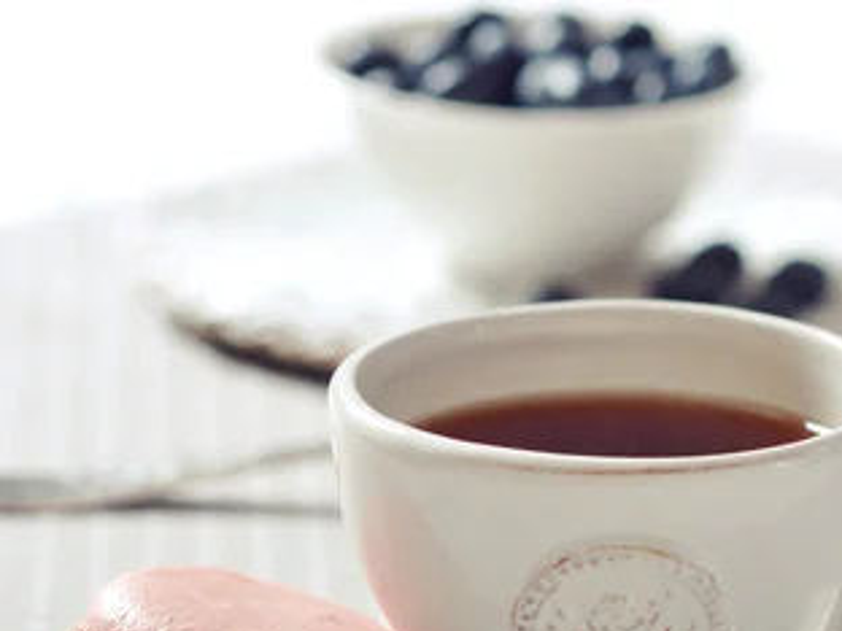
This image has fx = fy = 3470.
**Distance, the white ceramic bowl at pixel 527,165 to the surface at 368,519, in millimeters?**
about 278 mm

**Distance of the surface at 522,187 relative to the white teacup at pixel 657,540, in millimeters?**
about 299 mm

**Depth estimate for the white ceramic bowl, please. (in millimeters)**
about 799 mm

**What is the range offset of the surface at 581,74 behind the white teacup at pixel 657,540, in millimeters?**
about 299 mm

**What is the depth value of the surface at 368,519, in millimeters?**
about 534 mm

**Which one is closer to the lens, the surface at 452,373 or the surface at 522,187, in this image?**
the surface at 452,373

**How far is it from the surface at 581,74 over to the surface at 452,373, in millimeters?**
about 267 mm

